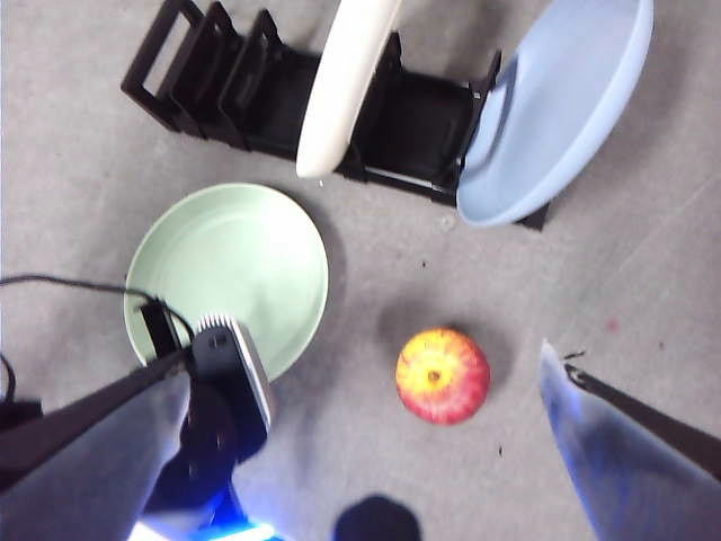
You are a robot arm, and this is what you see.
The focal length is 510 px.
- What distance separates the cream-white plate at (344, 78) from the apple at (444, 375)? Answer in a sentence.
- The actual distance between the cream-white plate at (344, 78) and the apple at (444, 375) is close to 8.4 in.
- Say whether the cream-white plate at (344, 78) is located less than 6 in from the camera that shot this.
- no
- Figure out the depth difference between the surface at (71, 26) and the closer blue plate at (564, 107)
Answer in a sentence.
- In this image, the surface at (71, 26) is behind the blue plate at (564, 107) by roughly 10.7 in.
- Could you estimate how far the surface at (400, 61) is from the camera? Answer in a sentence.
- The z-distance from the camera to the surface at (400, 61) is 18.6 in.
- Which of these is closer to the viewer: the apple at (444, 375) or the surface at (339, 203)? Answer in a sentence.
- Checking the apple at (444, 375) against the surface at (339, 203), the one with less depth is the apple at (444, 375).
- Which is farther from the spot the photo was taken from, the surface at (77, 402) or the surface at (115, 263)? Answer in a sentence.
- Measured from the camera, the farther of the surface at (77, 402) and the surface at (115, 263) is the surface at (115, 263).
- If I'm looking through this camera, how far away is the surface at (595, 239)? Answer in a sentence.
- Measured from the camera, the surface at (595, 239) is 16.7 in away.
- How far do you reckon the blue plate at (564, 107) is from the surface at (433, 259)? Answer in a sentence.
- As the crow flies, the blue plate at (564, 107) to the surface at (433, 259) is 6.4 in.
